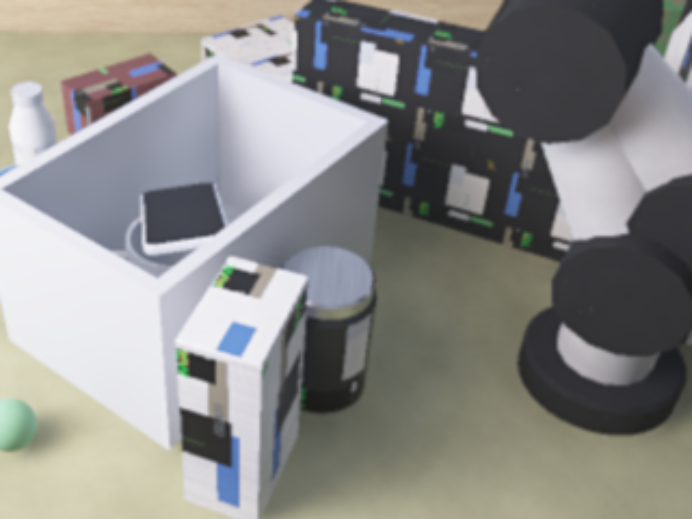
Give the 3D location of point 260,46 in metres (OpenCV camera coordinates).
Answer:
(-0.115, -0.285, 1.207)

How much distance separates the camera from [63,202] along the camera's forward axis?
775 mm

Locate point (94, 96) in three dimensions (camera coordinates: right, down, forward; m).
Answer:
(-0.288, -0.187, 1.012)

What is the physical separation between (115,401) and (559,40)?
0.440 metres

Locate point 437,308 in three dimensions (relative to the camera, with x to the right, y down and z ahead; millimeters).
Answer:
(86, 46, 890)

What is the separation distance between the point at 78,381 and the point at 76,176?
180mm

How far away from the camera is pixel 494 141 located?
90.5 centimetres

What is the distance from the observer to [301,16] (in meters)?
0.906

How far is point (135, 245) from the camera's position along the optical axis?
0.812 metres

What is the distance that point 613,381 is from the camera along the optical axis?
78.3 centimetres

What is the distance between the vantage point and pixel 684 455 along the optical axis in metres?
0.780

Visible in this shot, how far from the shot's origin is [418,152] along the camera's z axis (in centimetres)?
94.6

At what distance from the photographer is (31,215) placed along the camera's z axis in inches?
26.80

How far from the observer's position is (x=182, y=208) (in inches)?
31.24
